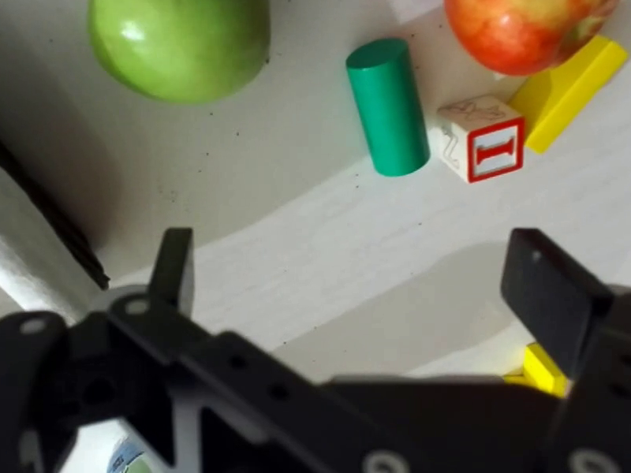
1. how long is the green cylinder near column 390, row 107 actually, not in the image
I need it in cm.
Maybe 6.6 cm.
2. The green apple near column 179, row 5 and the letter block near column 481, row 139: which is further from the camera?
The letter block sits farther back.
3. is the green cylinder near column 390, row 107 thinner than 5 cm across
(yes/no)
Yes
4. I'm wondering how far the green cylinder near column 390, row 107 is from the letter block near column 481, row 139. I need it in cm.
About 5.2 cm.
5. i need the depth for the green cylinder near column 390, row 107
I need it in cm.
I'd say 26.5 cm.
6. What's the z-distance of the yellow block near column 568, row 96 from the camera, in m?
Looks like 0.279 m.
